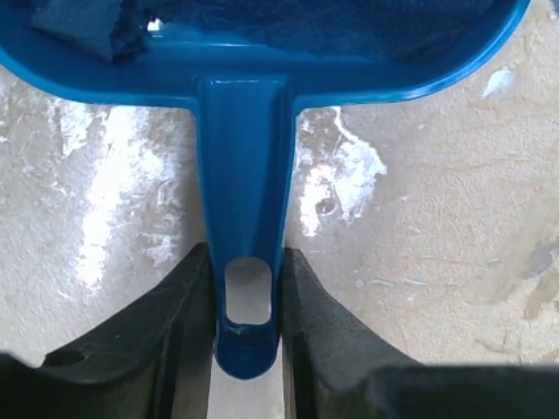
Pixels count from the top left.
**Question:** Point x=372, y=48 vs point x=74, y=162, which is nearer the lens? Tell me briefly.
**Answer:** Point x=372, y=48 is the nearer one.

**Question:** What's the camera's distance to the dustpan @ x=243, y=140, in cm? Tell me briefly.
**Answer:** The dustpan @ x=243, y=140 sits about 12 cm away.

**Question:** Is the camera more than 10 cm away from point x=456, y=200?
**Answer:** Yes

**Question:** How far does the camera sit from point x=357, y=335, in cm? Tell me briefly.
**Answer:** The camera is 9 cm from point x=357, y=335.

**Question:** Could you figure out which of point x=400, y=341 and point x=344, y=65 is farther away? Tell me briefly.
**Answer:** I'd go with point x=400, y=341.

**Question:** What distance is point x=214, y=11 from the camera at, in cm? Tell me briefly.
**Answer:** 11 cm.

